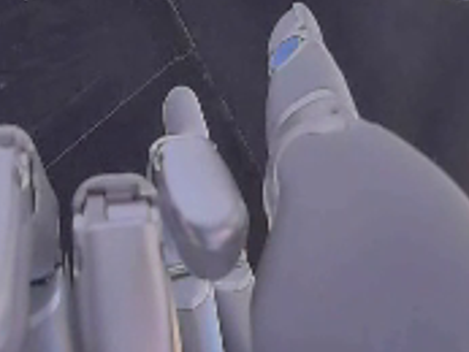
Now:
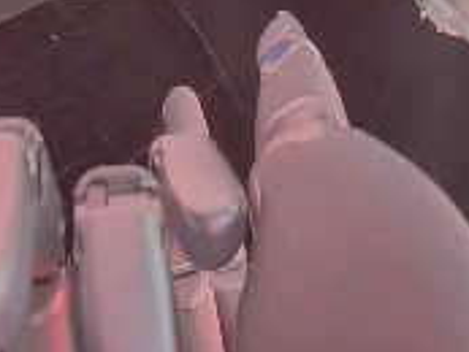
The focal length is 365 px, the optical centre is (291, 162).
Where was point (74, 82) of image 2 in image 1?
[43, 43]
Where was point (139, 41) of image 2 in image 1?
[110, 6]
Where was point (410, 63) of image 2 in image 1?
[378, 47]
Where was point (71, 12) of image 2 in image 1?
out of view
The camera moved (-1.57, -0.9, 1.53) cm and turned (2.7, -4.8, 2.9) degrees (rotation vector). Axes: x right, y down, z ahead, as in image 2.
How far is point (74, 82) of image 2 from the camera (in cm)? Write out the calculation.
In image 1: (43, 43)
Lens distortion: too large to triangulate
Depth by eye ≈ 74.0 cm
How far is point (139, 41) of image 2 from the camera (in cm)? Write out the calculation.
In image 1: (110, 6)
Lens distortion: too large to triangulate
Depth by eye ≈ 86.8 cm
